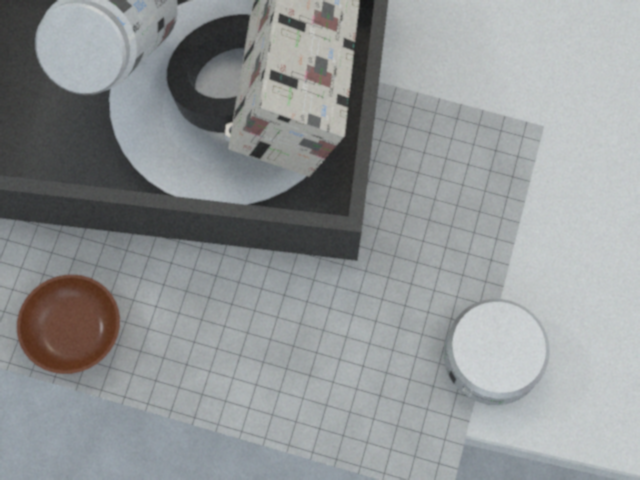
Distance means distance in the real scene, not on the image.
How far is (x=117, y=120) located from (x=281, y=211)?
185mm

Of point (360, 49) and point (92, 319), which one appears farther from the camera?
point (360, 49)

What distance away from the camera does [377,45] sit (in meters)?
1.057

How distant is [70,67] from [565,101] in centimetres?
45.1

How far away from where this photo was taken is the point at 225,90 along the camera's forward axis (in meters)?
1.115

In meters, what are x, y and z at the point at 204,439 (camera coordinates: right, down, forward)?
(-0.170, 0.294, 1.808)

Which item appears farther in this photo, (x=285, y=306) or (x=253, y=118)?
(x=285, y=306)

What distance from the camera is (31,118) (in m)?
1.107

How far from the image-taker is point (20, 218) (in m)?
1.072

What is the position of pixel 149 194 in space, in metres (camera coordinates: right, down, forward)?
(-0.140, -0.037, 1.008)

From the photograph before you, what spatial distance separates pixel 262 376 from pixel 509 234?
0.823 feet

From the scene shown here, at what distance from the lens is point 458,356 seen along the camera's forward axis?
1008 millimetres

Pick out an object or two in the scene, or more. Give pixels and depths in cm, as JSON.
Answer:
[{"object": "bowl", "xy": [68, 324], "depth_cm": 104.4}]

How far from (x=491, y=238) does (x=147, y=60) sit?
0.348 meters

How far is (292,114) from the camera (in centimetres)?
95.0

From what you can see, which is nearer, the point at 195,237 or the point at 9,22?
the point at 195,237

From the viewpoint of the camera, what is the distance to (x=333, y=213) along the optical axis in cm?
108.2

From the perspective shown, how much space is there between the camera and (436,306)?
105.9cm
